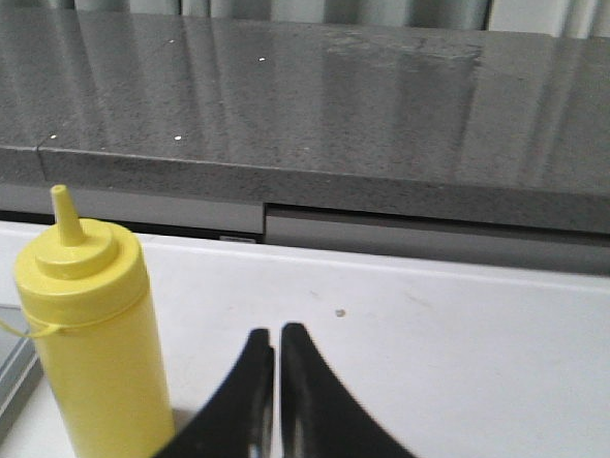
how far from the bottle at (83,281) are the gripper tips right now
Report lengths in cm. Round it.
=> 15 centimeters.
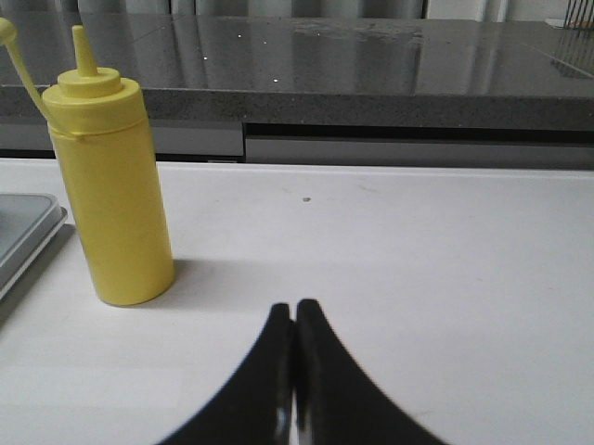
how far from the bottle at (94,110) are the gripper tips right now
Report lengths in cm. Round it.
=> 22 centimeters.
